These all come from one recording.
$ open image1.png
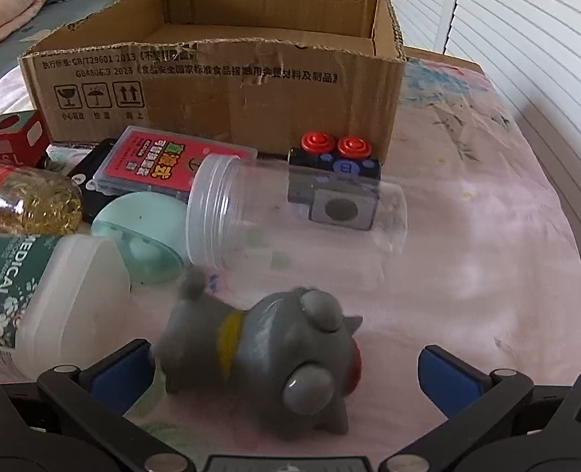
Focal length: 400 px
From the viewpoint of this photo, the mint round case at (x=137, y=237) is 182 millimeters away.
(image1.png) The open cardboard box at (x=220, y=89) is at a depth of 225 millimeters.
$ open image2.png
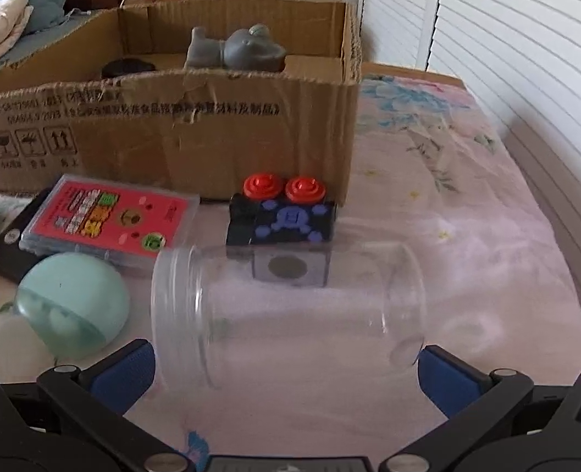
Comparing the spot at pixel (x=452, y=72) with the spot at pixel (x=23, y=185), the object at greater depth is the spot at pixel (x=452, y=72).
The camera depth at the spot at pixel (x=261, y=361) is 160 millimeters.
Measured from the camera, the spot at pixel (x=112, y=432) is 62 millimeters away.
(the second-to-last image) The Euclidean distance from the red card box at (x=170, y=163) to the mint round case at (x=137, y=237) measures 62 millimeters.
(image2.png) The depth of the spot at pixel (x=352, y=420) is 139 millimeters.
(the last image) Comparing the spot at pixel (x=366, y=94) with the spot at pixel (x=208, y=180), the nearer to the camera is the spot at pixel (x=208, y=180).
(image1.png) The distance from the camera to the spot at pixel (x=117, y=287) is 159 millimeters.
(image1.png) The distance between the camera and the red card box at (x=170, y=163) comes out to 228 millimeters.
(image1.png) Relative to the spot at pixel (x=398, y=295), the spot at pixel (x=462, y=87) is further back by 172 millimeters.
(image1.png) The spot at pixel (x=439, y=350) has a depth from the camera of 120 millimeters.
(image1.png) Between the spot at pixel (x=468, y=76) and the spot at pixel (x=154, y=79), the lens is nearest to the spot at pixel (x=154, y=79).
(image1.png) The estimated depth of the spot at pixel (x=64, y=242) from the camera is 148 millimeters.
